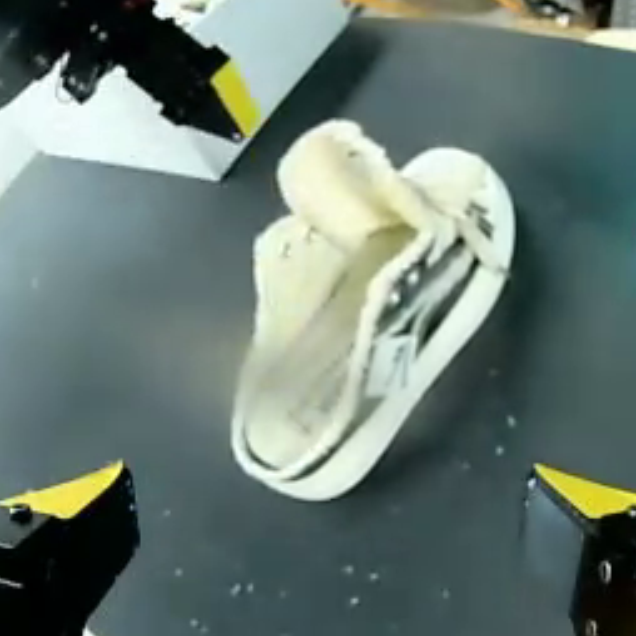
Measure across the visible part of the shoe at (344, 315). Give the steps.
Actual span ≈ 13.0 cm
Edges: (256, 293), (462, 346)
Span in the image = √((462 − 256)² + (346 − 293)²) = 213 px
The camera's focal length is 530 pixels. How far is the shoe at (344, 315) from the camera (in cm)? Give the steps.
Distance = focal length × actual span / span in the image = 530 × 13.0 / 213 = 32.3 cm
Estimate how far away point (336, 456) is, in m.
0.285
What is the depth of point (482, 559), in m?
0.259
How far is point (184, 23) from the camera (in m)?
0.579
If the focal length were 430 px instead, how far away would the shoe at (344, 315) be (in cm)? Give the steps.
Distance = focal length × actual span / span in the image = 430 × 13.0 / 213 = 26.2 cm
